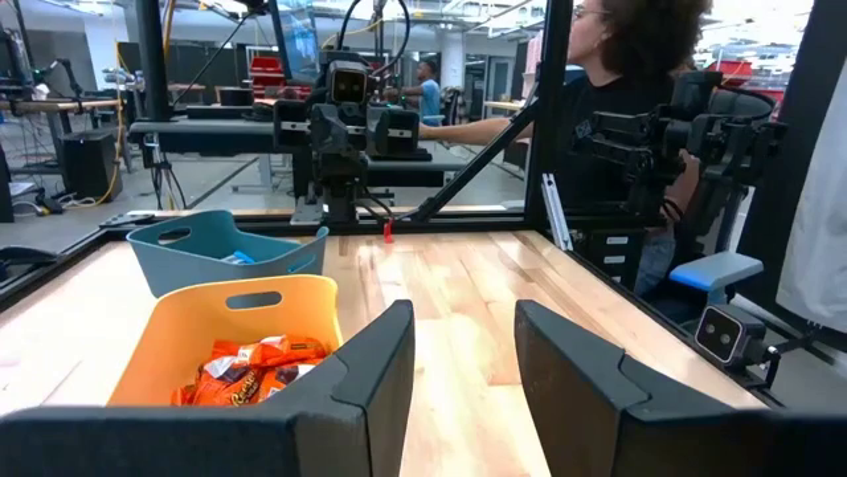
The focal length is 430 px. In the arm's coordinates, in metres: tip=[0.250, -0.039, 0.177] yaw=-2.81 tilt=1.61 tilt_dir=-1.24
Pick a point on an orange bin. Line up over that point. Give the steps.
Orange bin: pixel (195, 318)
Going straight down, the gripper lands: below the picture
Offset right in the picture ≈ -0.203 m
Offset up in the picture ≈ 0.227 m
Picture right, in the arm's axes = (cos(yaw), sin(yaw)) = (cos(-2.81), sin(-2.81)) = (-0.946, -0.326)
Picture up, in the arm's axes = (-sin(yaw), cos(yaw)) = (0.326, -0.946)
Move = offset right * picture right + offset up * picture up = -0.203 * (-0.946, -0.326) + 0.227 * (0.326, -0.946) = (0.266, -0.149) m
Goal = tip + move = (0.250, -0.039) + (0.266, -0.149) = (0.516, -0.188) m
Distance to move = sqrt(0.266^2 + (-0.149)^2) = 0.305 m
Already lined up (within 0.02 m)? 0.305 >= 0.02, so no
